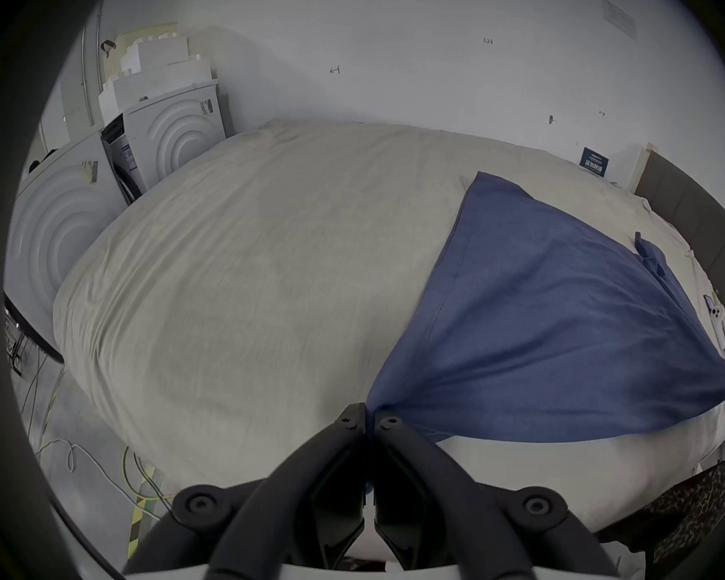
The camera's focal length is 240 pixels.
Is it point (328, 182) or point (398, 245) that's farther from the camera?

point (328, 182)

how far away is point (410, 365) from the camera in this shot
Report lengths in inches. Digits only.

6.5

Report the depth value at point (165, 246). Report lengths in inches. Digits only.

12.1

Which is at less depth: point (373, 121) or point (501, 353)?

point (501, 353)

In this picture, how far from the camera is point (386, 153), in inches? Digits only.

19.9

